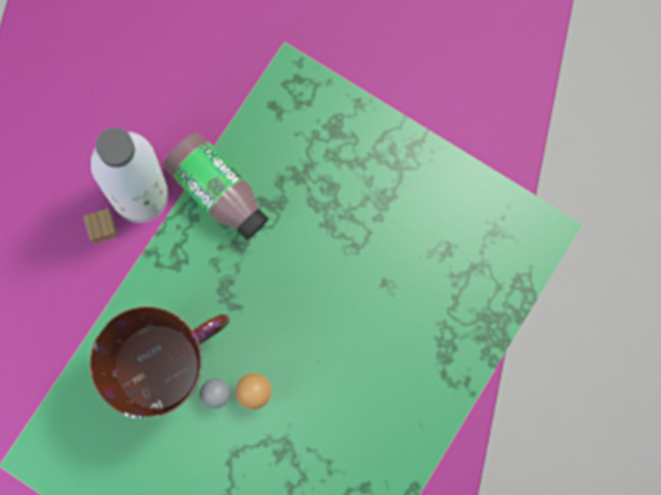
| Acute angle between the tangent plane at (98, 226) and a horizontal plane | 1 degree |
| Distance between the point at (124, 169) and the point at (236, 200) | 13.9 cm |
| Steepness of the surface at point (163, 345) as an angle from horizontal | 0 degrees |
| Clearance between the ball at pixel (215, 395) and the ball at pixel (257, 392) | 0.5 cm |
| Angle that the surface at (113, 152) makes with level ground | 0 degrees |
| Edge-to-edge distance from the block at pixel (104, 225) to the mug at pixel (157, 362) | 8.8 cm |
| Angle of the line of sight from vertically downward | 11 degrees |
